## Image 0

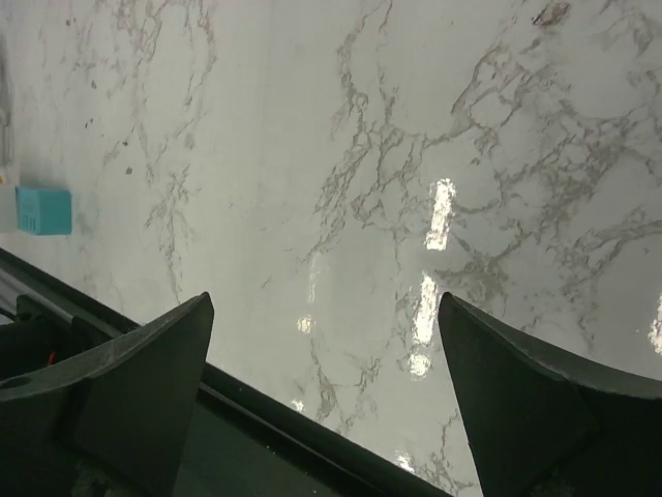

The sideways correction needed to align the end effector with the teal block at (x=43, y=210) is 0.296 m to the left.
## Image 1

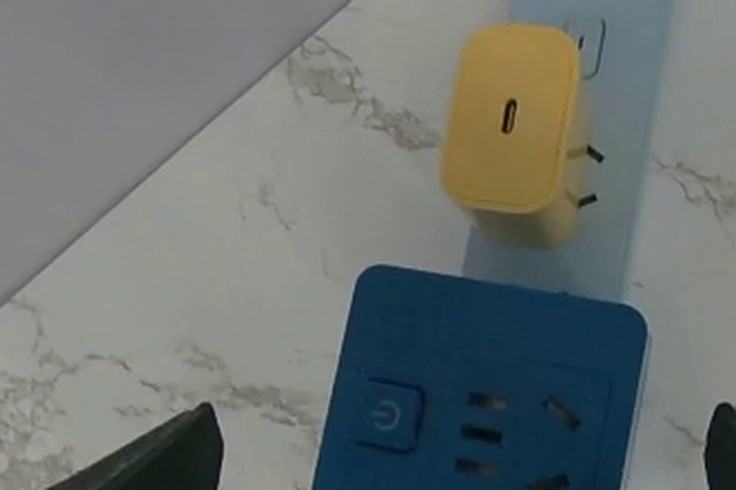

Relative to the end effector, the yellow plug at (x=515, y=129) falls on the right.
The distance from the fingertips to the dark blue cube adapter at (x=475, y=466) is 0.019 m.
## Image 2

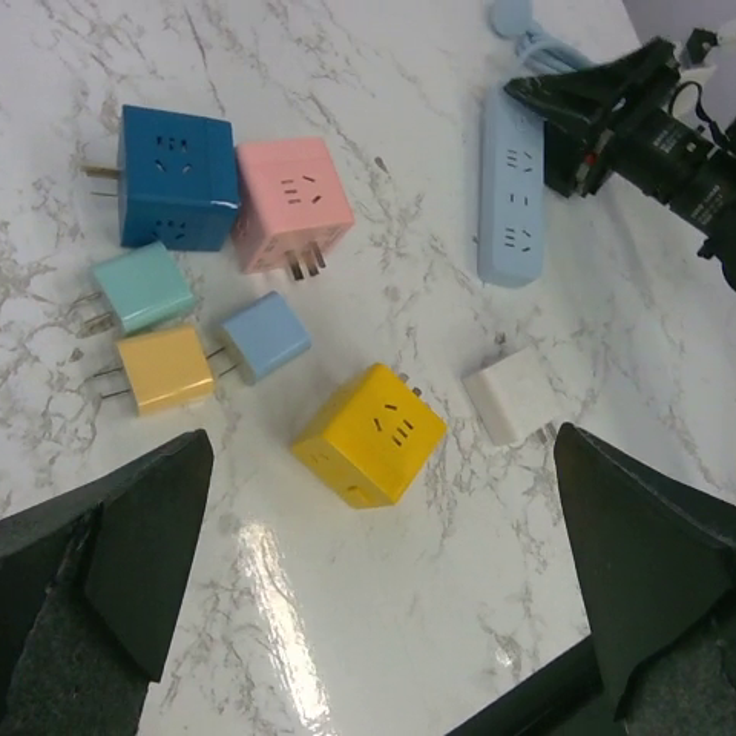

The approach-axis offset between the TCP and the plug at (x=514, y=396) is 0.174 m.
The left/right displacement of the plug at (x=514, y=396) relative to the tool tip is 0.091 m to the right.
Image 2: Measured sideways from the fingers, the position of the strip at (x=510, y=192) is 0.100 m to the right.
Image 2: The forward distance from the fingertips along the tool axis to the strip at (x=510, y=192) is 0.332 m.
